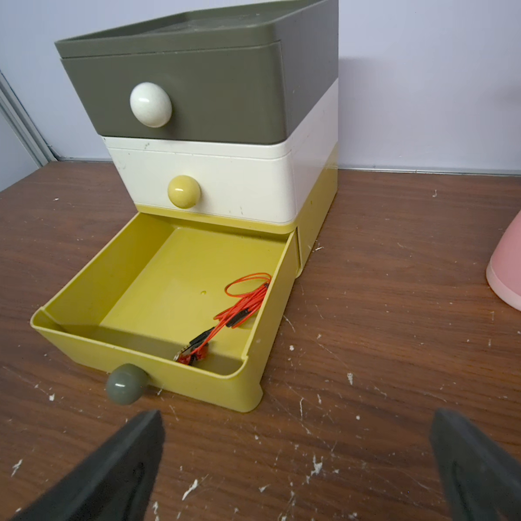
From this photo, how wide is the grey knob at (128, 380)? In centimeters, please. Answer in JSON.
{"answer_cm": 2.9}

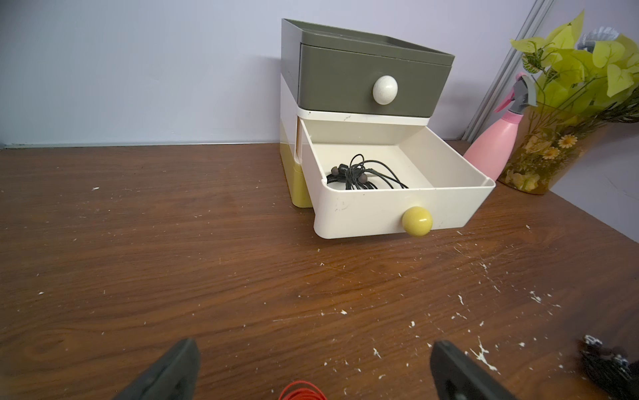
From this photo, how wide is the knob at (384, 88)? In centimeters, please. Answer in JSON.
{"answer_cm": 2.9}

